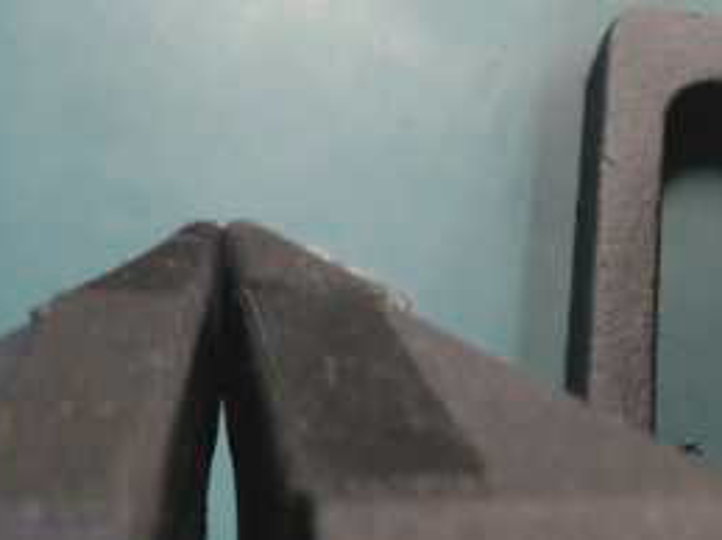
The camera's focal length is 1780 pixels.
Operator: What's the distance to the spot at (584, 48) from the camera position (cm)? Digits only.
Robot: 26.7
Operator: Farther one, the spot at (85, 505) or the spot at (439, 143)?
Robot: spot at (439, 143)
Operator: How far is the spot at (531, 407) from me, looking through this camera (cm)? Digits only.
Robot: 9.8
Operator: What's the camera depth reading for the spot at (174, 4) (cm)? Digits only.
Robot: 26.0
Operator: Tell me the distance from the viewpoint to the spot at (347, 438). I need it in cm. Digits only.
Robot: 9.2
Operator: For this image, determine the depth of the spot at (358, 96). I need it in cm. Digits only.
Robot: 25.5
